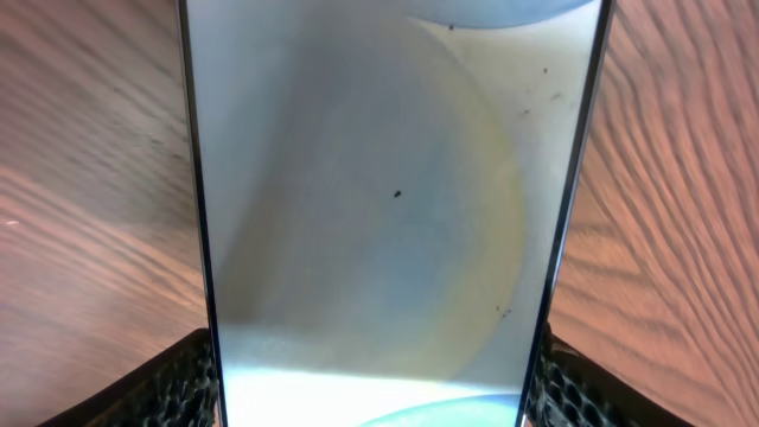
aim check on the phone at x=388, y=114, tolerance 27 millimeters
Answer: no
